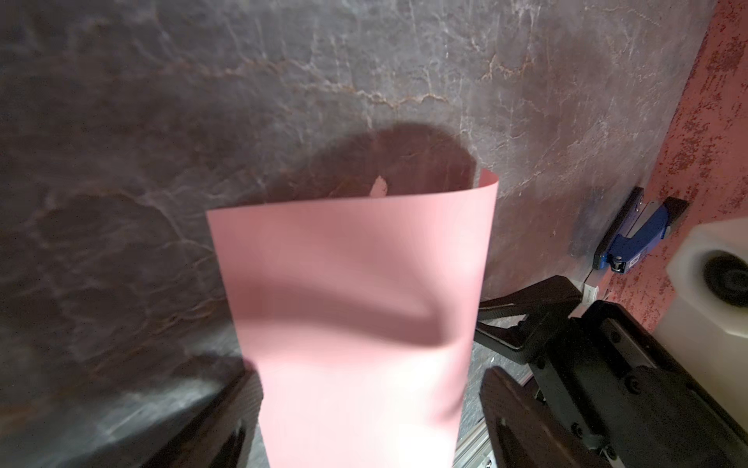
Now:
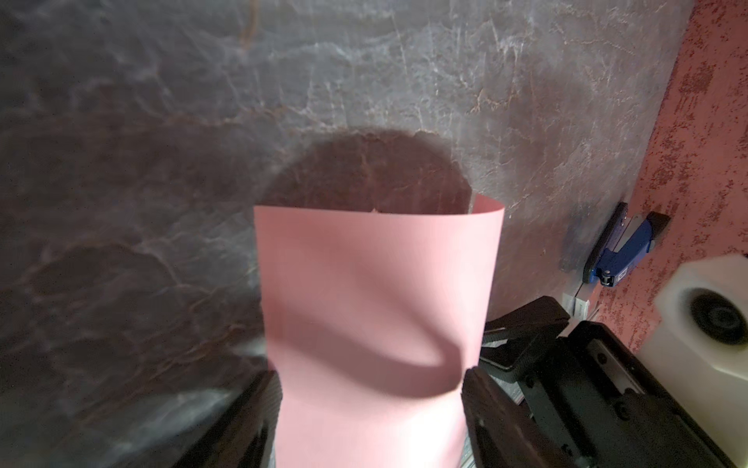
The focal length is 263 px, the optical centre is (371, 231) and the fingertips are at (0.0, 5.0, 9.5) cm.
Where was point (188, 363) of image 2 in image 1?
[194, 319]
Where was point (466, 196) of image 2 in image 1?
[472, 168]
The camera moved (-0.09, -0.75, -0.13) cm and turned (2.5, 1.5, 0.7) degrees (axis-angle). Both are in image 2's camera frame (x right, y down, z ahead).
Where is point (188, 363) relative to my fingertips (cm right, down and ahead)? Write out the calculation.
Match in image 1: (194, 319)
Lens distortion: small, but non-square pixels can throw off triangulation
Estimated depth ≈ 7.7 cm
Right of the camera ≈ -5.4 cm
Down from the camera ≈ 3.6 cm
Offset = (right, down, depth) − fingertips = (-5.4, 3.6, 7.7) − (0.0, 5.0, 9.5) = (-5.4, -1.4, -1.8) cm
Would closing now pinch that exact spot? no
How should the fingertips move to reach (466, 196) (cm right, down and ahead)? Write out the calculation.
Match in image 1: (472, 168)
Lens distortion: small, but non-square pixels can throw off triangulation
Estimated depth ≈ 14.7 cm
Right of the camera ≈ 5.3 cm
Down from the camera ≈ -1.8 cm
Offset = (right, down, depth) − fingertips = (5.3, -1.8, 14.7) − (0.0, 5.0, 9.5) = (5.3, -6.8, 5.2) cm
Would closing now pinch that exact spot? no
